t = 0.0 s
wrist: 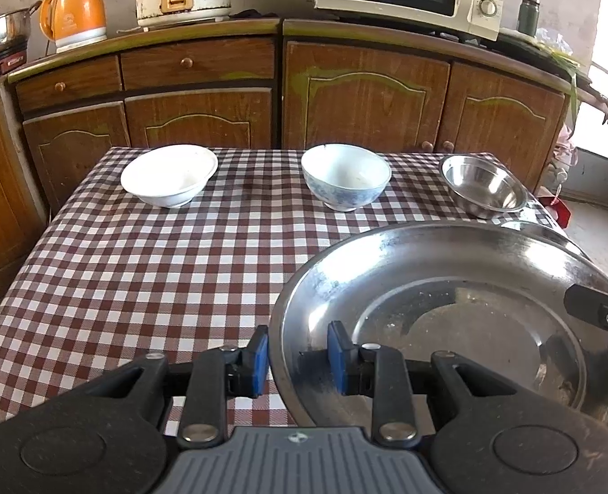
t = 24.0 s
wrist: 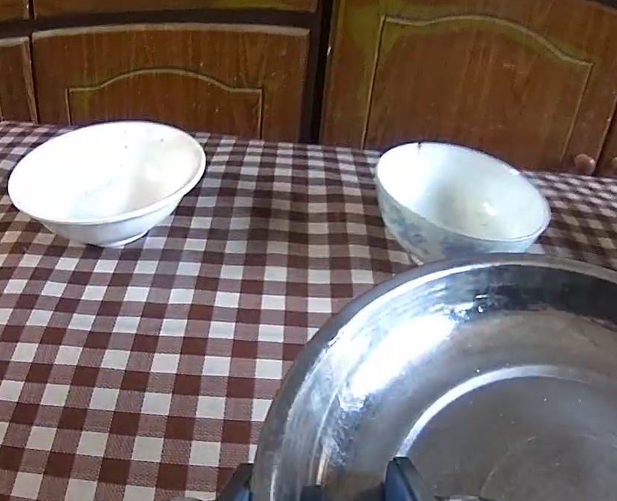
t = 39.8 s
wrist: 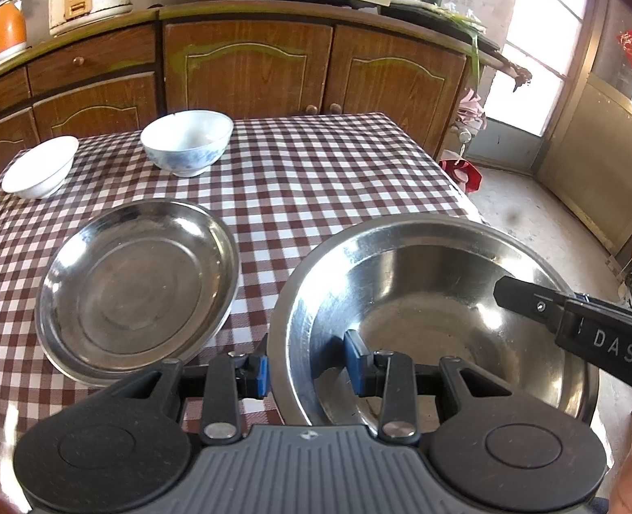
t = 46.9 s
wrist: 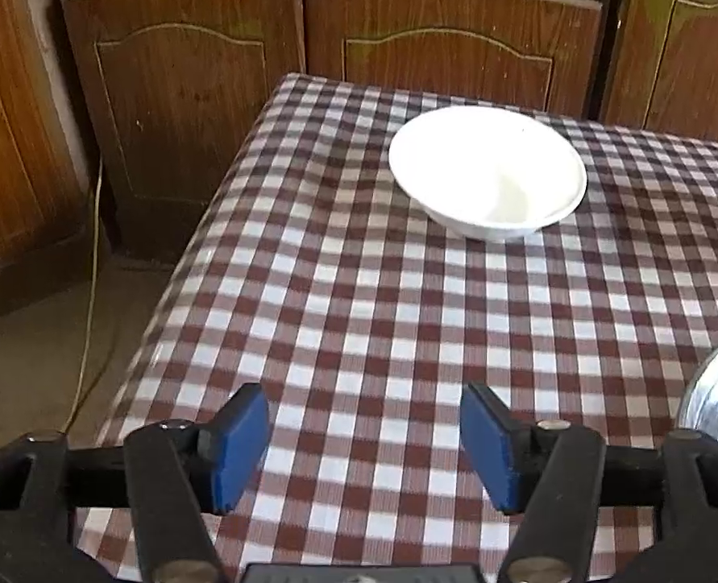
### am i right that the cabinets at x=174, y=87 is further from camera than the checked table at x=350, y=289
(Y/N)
Y

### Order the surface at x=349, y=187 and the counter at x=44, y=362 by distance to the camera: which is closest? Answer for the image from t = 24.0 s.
counter at x=44, y=362

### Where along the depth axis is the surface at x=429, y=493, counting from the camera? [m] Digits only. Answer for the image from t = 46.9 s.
0.316

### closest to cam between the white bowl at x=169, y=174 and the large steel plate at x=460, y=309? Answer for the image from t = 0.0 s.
large steel plate

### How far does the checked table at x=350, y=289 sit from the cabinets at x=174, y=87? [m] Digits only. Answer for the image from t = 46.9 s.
0.534

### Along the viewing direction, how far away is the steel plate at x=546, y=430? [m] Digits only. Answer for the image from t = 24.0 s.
0.173

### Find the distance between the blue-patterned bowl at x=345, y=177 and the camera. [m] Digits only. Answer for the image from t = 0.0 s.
0.522

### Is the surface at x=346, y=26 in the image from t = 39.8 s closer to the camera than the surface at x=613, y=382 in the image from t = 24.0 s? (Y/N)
N

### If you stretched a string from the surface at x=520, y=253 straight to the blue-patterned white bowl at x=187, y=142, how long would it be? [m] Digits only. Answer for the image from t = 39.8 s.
0.439

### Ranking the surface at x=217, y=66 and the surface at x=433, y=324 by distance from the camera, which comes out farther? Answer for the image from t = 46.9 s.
surface at x=217, y=66

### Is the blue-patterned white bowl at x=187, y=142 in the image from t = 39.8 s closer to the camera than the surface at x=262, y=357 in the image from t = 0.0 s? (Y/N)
N

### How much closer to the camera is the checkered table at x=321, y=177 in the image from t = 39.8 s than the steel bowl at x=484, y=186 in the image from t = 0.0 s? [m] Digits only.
0.119

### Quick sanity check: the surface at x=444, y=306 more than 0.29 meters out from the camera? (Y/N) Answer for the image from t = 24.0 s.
N

